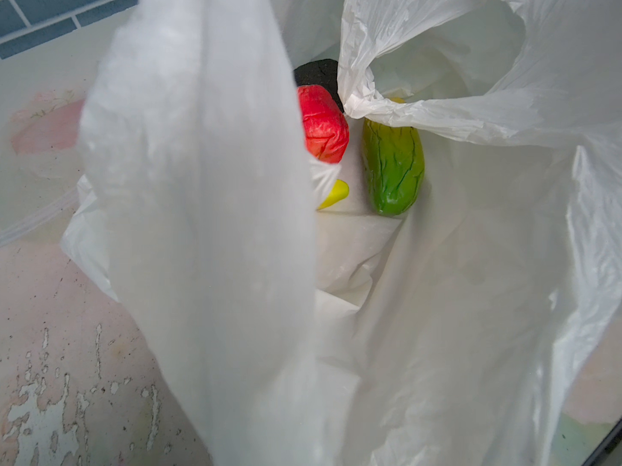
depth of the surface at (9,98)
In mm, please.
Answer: 336 mm
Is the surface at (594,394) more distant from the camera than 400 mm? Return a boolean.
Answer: false
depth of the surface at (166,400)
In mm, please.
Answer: 201 mm
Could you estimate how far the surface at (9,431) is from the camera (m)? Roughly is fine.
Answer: 0.18 m
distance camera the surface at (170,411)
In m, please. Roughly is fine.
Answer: 0.20 m
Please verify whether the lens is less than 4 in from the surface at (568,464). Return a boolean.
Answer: false
